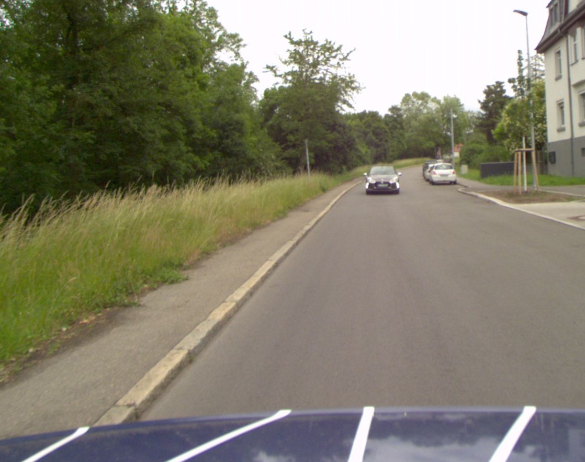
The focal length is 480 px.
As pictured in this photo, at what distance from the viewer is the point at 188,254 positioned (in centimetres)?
822

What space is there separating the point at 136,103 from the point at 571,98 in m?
23.5

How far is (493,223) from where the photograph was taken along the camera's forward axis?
480 inches

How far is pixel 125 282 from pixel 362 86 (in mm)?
38347

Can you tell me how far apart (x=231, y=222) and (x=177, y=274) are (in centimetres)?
442

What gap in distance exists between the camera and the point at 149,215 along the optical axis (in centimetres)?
939

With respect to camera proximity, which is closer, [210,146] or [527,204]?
[527,204]

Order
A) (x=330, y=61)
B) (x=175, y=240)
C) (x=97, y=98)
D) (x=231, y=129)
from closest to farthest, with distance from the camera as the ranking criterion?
(x=175, y=240) → (x=97, y=98) → (x=231, y=129) → (x=330, y=61)

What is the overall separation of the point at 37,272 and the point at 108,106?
13.7 m

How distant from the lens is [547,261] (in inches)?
288

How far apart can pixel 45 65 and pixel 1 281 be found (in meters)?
17.2

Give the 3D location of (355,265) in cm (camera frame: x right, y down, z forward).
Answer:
(110, 55, 805)

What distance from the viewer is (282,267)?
8109mm

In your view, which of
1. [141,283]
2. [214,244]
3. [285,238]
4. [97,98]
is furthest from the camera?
[97,98]

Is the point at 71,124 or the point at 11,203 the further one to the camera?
the point at 71,124

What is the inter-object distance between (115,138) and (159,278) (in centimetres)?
1693

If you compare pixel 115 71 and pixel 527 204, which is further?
pixel 115 71

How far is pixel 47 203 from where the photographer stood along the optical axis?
64.2 ft

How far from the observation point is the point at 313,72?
133 ft

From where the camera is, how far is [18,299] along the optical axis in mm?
5176

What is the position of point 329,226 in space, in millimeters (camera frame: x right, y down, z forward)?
(1098, -150, 13026)

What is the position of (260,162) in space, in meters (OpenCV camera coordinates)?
(-2.20, -5.34, 37.36)

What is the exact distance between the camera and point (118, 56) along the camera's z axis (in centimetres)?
1922
